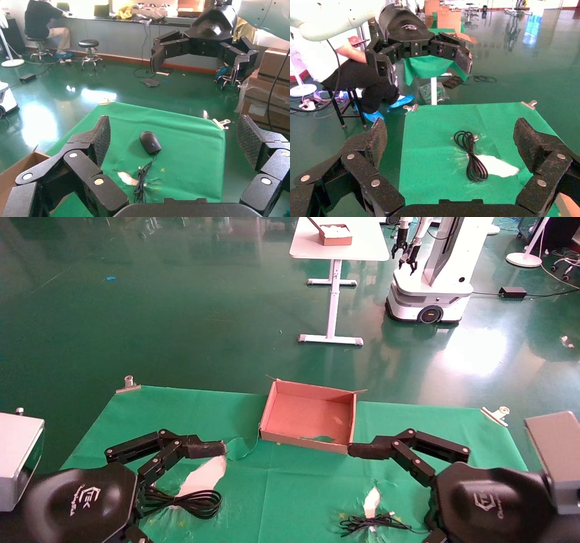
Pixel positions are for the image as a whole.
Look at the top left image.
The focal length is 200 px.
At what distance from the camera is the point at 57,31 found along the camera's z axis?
3.771m

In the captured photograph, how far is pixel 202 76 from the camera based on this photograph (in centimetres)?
336.0

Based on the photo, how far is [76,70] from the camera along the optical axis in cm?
344.8

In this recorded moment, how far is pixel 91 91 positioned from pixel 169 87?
1126mm

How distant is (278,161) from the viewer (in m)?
0.092

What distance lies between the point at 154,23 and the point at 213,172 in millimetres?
3055

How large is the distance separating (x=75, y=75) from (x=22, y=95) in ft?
2.743

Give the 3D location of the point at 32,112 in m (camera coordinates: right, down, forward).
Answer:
(-1.280, 0.050, 2.370)

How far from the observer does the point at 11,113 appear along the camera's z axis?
2.340m

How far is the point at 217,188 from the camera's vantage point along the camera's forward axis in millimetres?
564

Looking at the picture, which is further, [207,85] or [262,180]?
[207,85]

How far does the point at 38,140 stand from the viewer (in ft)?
6.440

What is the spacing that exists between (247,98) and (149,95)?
50.59 inches

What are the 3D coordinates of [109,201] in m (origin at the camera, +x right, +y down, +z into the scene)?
(-0.013, 0.036, 0.076)

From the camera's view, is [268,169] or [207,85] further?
[207,85]

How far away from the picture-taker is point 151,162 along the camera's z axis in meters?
0.652

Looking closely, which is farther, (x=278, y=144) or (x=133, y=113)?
(x=133, y=113)
